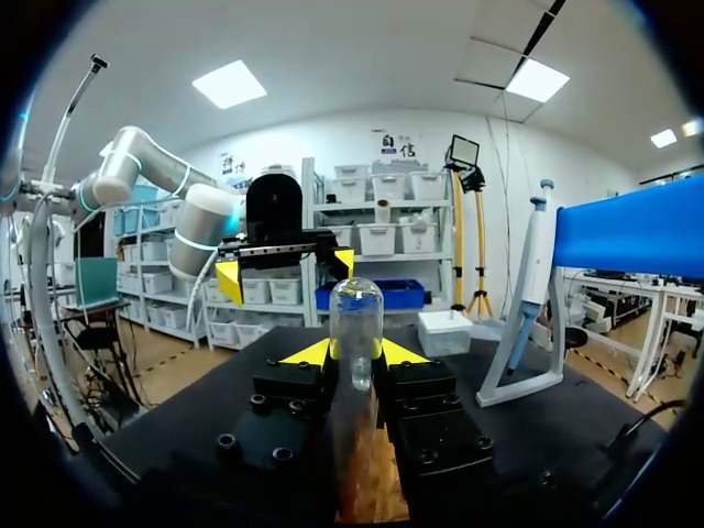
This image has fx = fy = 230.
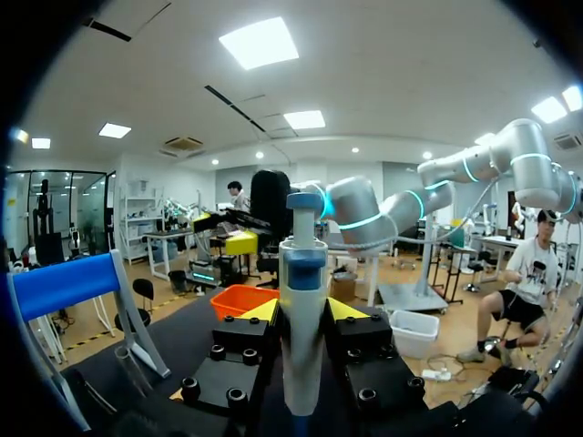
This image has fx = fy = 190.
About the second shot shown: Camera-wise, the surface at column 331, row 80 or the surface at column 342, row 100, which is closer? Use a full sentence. Between the surface at column 331, row 80 and the surface at column 342, row 100, the one closer to the camera is the surface at column 331, row 80.
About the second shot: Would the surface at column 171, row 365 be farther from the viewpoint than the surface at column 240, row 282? No
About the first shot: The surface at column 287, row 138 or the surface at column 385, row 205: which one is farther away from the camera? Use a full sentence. Comparing the surface at column 385, row 205 and the surface at column 287, row 138, the more distant object is the surface at column 287, row 138.
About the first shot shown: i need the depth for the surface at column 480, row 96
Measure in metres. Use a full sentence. The depth at the surface at column 480, row 96 is 1.82 m.
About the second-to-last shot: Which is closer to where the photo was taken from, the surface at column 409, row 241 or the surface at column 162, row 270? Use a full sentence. Of the surface at column 409, row 241 and the surface at column 162, row 270, the camera is closer to the surface at column 409, row 241.
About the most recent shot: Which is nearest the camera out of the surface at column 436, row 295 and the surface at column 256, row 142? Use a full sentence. For the surface at column 436, row 295 versus the surface at column 256, row 142, closer to the camera is the surface at column 436, row 295.
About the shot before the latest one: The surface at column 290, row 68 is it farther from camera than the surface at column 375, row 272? No
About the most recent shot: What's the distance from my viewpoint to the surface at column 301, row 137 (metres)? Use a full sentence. The surface at column 301, row 137 lies at roughly 3.65 m from the camera.
